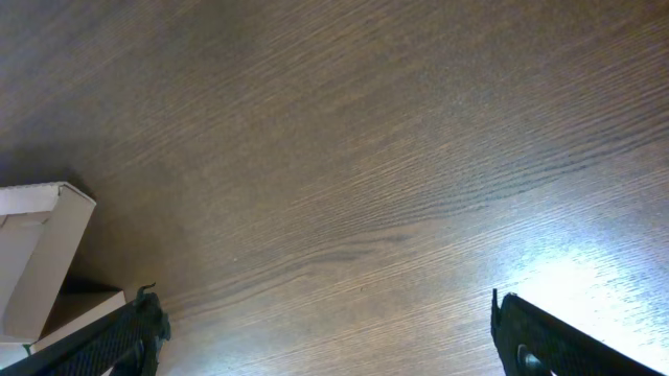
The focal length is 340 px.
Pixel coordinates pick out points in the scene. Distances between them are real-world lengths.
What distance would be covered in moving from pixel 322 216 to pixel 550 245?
203 mm

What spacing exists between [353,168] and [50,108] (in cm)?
32.9

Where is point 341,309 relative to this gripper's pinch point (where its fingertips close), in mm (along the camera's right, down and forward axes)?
(10, 88, 243)

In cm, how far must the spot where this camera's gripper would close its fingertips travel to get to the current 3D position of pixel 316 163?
22.9

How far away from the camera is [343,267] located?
330 mm

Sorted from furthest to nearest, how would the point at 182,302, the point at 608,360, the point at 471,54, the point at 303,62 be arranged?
the point at 182,302 > the point at 303,62 > the point at 471,54 > the point at 608,360

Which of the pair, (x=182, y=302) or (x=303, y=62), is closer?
(x=303, y=62)

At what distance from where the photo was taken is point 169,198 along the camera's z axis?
13.78 inches

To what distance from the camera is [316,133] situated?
0.31 metres

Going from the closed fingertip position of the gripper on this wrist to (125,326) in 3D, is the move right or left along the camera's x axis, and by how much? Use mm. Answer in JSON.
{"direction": "left", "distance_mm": 47}

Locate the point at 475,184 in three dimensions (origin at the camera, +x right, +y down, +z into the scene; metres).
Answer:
(0.125, -0.002, 0.295)

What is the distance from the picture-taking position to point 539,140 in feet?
0.92

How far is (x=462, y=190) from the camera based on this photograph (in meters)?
0.30

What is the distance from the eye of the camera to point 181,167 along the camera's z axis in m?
0.34

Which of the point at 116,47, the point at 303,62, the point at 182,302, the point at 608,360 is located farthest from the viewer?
the point at 182,302

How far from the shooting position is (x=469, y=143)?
290 mm

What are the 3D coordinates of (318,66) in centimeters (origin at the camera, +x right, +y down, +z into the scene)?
(-1.2, -10.7, 30.0)

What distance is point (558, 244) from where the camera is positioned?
291mm

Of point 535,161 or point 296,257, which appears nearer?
point 535,161

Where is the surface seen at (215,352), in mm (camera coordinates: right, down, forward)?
(-128, 184, 374)

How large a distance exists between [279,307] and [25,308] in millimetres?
218

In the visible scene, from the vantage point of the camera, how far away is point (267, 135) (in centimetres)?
31.9

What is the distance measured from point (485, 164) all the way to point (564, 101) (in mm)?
77

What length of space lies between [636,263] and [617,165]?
0.09 metres

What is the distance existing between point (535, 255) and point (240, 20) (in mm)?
336

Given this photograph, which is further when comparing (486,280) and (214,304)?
(214,304)

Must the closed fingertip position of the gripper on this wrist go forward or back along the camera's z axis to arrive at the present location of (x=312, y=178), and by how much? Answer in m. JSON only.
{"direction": "forward", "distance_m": 0.224}
